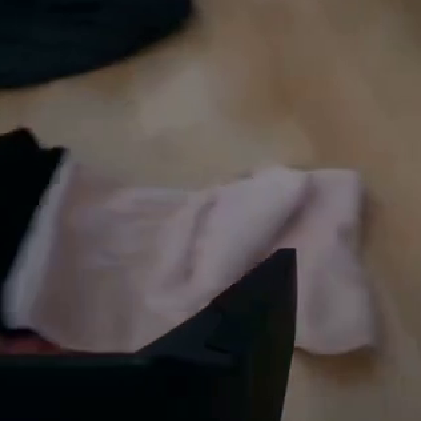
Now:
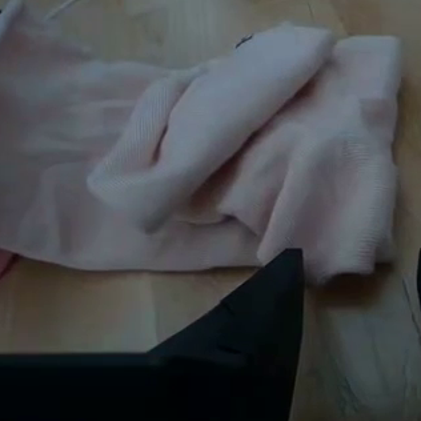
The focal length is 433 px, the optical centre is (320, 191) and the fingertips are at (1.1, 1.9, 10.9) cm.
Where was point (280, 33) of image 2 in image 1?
[273, 175]
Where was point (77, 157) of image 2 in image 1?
[120, 271]
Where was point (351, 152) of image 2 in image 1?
[334, 265]
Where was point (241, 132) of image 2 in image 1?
[252, 255]
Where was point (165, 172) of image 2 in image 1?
[199, 288]
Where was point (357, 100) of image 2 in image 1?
[333, 224]
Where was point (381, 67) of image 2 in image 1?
[348, 197]
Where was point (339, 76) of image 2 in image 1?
[317, 205]
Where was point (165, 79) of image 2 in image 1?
[186, 207]
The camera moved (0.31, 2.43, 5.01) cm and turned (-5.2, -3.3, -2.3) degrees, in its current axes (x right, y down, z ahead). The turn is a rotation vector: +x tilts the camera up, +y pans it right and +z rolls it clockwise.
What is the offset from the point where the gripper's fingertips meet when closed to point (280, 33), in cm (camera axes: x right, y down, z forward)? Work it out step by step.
Same point in image 1: (273, 175)
Lens distortion: small
Corrected for the turn = (273, 175) rotated by (5.2, 3.3, 2.3) degrees = (299, 134)
Parallax in y = 134 - 33 = 101 px
Pixels from centre = 134 - 191 = -57 px
Depth = (focal length * move down - pixels from centre * move ahead) / parallax = (433 * 2.43 - (-57) * 5.01) / 101 = (1052.19 - (-285.57)) / 101 = 1337.76 / 101 = 13.2 cm
Right of the camera = (x - centre x) * depth / focal length = (280 - 320) * 13.2 / 433 = -1.2 cm
Down from the camera = (y - centre y) * depth / focal length = (33 - 191) * 13.2 / 433 = -4.8 cm
Offset = (right, down, depth) - fingertips = (-1.2, -4.8, 13.2) - (1.1, 1.9, 10.9) = (-2.3, -6.7, 2.3) cm
Between the fingers? no
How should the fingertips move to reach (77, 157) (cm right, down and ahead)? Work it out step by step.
Same point in image 1: (120, 271)
Lens distortion: small
Corrected for the turn = (120, 271) rotated by (5.2, 3.3, 2.3) degrees = (149, 222)
Parallax in x = 149 - 77 = 72 px
Pixels from centre = 149 - 320 = -171 px
Depth = (focal length * move right - pixels from centre * move ahead) / parallax = (433 * 0.31 - (-171) * 5.01) / 72 = (134.23 - (-856.71)) / 72 = 990.94 / 72 = 13.8 cm
Right of the camera = (x - centre x) * depth / focal length = (77 - 320) * 13.8 / 433 = -7.7 cm
Down from the camera = (y - centre y) * depth / focal length = (157 - 191) * 13.8 / 433 = -1.1 cm
Offset = (right, down, depth) - fingertips = (-7.7, -1.1, 13.8) - (1.1, 1.9, 10.9) = (-8.8, -3.0, 2.9) cm
Between the fingers? no
